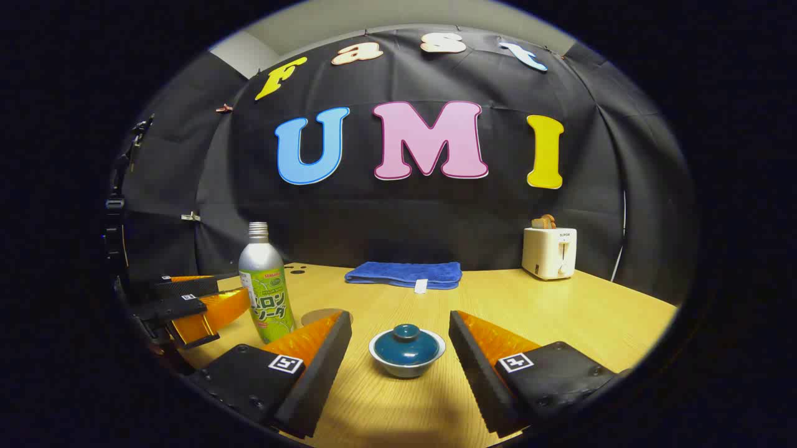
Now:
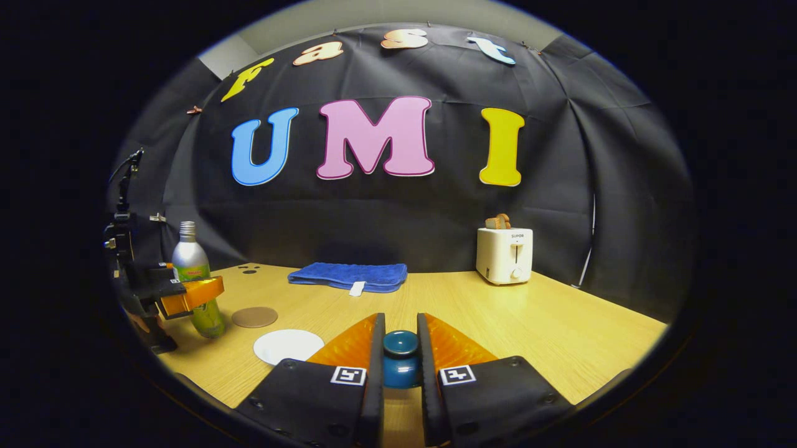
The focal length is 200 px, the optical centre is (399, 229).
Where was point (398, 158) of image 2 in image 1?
[455, 161]
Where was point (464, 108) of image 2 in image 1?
[510, 114]
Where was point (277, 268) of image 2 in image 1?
[325, 268]
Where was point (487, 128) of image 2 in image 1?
[533, 134]
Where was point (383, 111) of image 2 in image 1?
[437, 114]
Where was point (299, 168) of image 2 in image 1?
[353, 168]
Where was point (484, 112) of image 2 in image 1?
[529, 118]
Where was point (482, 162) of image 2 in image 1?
[529, 166]
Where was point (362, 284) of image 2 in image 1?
[425, 281]
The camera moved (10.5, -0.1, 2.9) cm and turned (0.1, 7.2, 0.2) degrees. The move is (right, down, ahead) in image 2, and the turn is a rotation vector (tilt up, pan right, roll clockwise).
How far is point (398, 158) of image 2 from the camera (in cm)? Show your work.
Match in image 1: (455, 161)
Lens distortion: too large to triangulate
Depth: about 58.7 cm
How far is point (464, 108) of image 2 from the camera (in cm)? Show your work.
Match in image 1: (510, 114)
Lens distortion: too large to triangulate
Depth: about 52.1 cm
